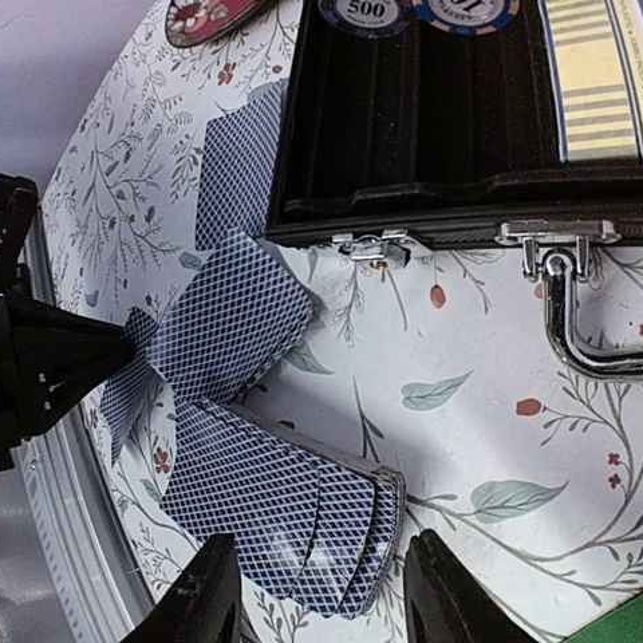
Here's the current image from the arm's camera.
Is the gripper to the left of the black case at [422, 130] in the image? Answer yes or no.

yes

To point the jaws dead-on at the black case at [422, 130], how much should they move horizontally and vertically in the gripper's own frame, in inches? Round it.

right 1 in / up 3 in

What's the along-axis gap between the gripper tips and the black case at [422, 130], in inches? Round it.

4 in

